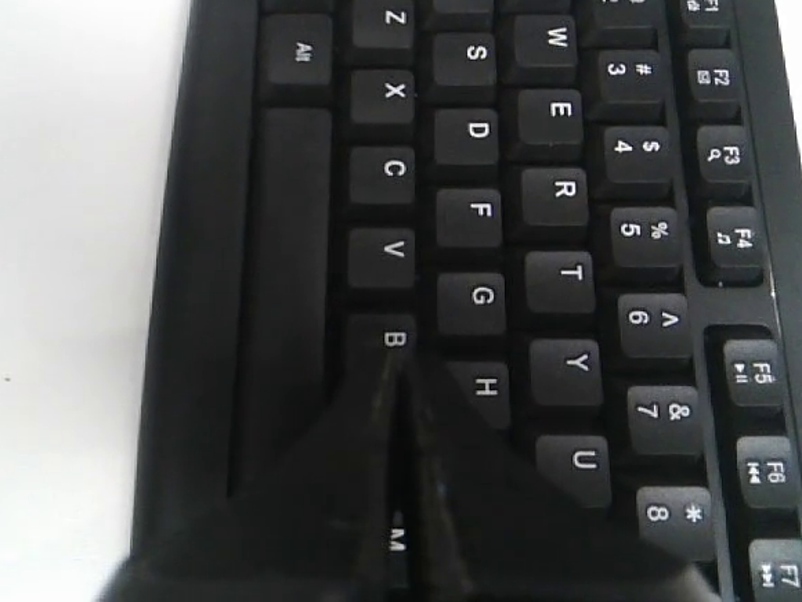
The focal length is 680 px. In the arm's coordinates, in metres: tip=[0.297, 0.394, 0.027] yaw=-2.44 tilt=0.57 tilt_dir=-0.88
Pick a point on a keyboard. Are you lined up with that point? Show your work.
Keyboard: pixel (508, 158)
Where the gripper would land: (396, 431)
Gap right in the picture ≈ 0.025 m
Gap up in the picture ≈ 0.060 m
Picture right, in the arm's axes = (cos(yaw), sin(yaw)) = (cos(-2.44), sin(-2.44)) = (-0.764, -0.645)
Picture up, in the arm's axes = (-sin(yaw), cos(yaw)) = (0.645, -0.764)
Move = gap right · picture right + gap up · picture up = 0.025 · (-0.764, -0.645) + 0.060 · (0.645, -0.764) = (0.020, -0.062) m
New position = tip + move = (0.297, 0.394) + (0.020, -0.062) = (0.317, 0.332) m
Length of the move = √(0.020² + (-0.062)²) = 0.065 m
Lined up (within 0.02 m)? 0.065 ≥ 0.02, so no
